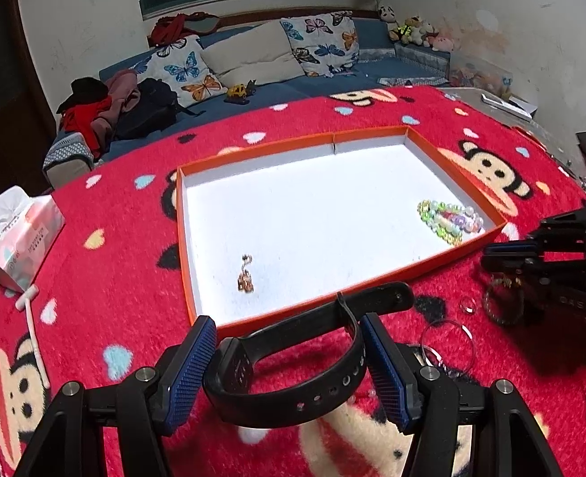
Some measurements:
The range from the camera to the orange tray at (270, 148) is 30 cm.
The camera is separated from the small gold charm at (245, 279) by 22 cm.
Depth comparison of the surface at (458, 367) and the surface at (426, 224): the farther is the surface at (426, 224).
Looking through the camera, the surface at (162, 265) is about 24 cm away.
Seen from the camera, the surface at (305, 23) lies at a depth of 146 cm.
